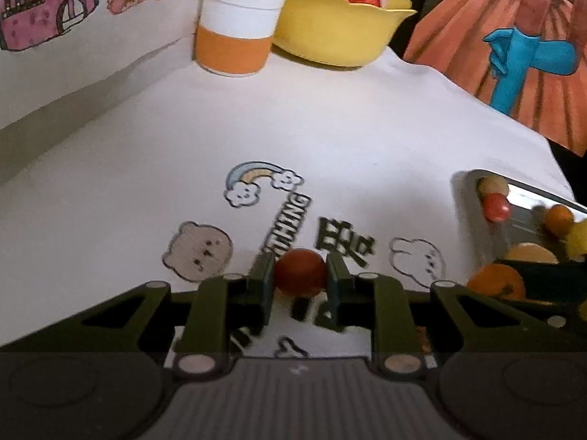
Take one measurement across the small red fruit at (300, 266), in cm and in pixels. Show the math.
Actual size ≈ 2.2 cm
Edges: (300, 248), (300, 297)
Size in the image = 297 − 248 = 49 px
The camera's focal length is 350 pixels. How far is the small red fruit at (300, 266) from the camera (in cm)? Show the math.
Distance = focal length × actual size / size in the image = 350 × 2.2 / 49 = 15.7 cm
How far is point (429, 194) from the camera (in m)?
0.27
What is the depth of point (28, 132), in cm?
17.4
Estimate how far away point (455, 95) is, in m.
0.48
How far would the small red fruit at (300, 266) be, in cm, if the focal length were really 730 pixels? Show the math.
Distance = focal length × actual size / size in the image = 730 × 2.2 / 49 = 32.8 cm
